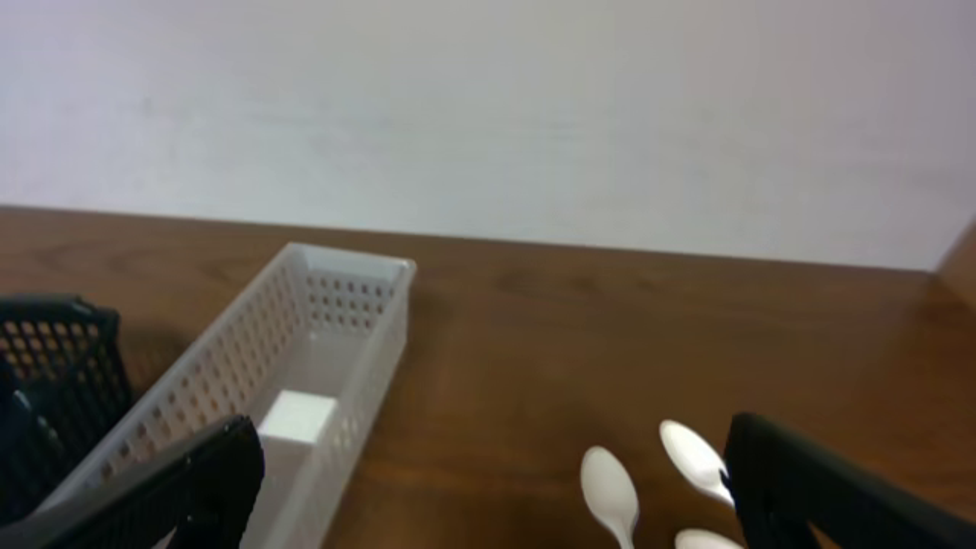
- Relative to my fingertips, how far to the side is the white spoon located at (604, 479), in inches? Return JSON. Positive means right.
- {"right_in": 3.5}
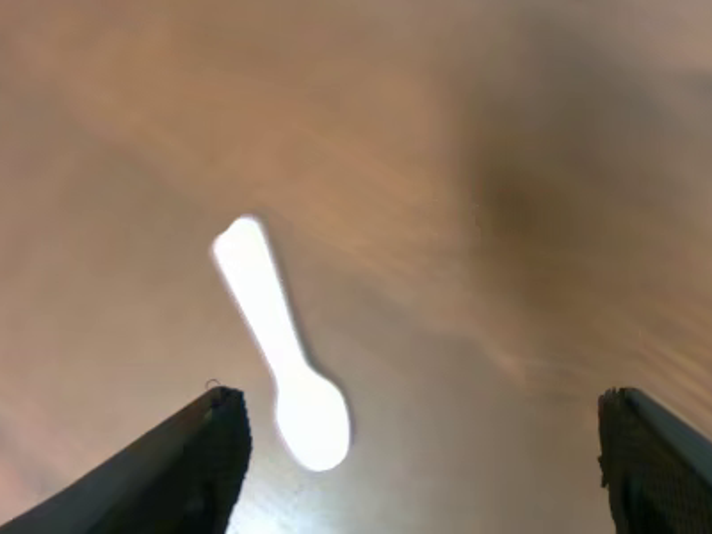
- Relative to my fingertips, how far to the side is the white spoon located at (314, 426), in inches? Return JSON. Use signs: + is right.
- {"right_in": -2.3}
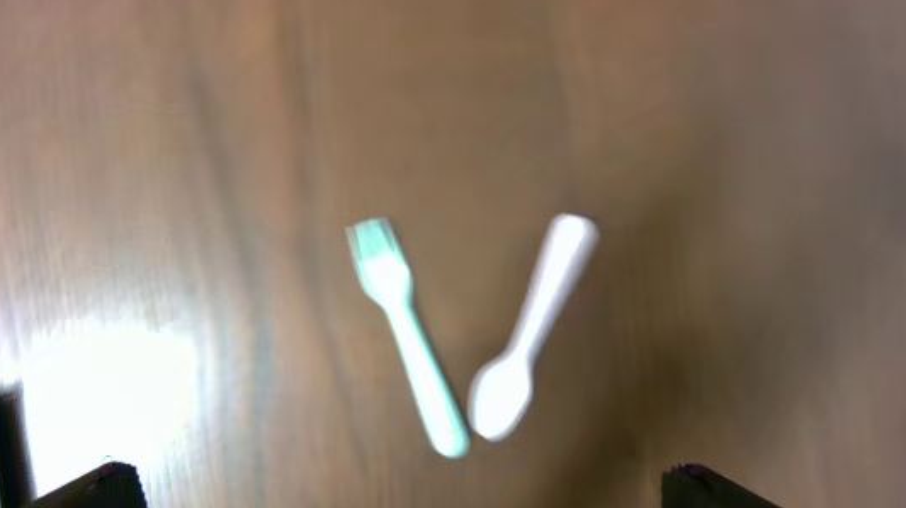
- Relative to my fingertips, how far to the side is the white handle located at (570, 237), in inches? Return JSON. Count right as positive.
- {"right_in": 4.7}
